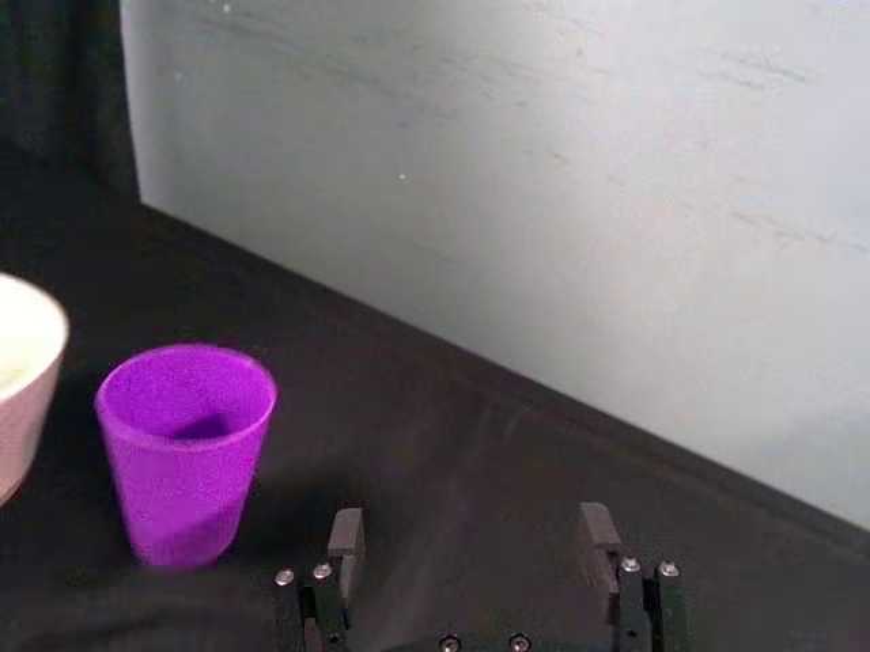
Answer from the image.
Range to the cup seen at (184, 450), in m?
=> 0.184
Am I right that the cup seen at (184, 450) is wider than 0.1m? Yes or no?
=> no
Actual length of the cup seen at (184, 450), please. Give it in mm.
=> 96
